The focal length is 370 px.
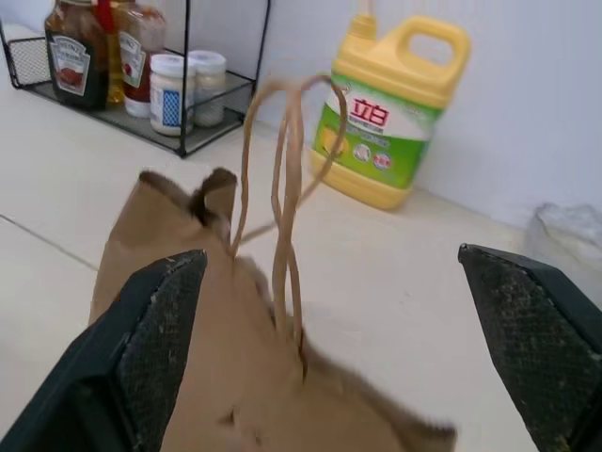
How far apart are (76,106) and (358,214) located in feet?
1.439

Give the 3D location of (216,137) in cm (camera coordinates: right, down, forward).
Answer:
(-12.1, -13.4, 56.6)

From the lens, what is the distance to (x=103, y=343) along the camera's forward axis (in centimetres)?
6.1

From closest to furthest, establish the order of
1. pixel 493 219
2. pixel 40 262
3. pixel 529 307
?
1. pixel 529 307
2. pixel 40 262
3. pixel 493 219

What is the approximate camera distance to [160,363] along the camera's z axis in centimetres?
7.2

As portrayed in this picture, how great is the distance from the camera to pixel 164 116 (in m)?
0.514

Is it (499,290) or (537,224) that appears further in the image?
(537,224)

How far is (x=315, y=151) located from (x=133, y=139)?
25.5cm

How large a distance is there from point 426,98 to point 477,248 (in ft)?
1.240

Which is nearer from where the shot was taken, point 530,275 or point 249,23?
point 530,275

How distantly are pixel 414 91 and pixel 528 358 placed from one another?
41.0 cm

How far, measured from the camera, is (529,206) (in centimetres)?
54.9

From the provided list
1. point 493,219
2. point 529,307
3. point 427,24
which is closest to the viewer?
point 529,307

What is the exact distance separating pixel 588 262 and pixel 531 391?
0.469 meters

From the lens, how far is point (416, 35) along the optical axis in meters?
0.479

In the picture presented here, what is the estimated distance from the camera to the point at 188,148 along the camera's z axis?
1.722ft

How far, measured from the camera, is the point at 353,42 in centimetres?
45.4

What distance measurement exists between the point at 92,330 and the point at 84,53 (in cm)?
56.6

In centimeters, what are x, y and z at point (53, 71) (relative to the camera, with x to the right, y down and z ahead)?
(-34.6, -21.8, 52.1)

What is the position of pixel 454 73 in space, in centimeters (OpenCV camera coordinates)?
(18.0, -17.1, 41.8)

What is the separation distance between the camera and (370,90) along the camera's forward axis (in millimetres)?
452

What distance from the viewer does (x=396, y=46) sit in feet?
1.433

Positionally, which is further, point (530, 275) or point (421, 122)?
point (421, 122)
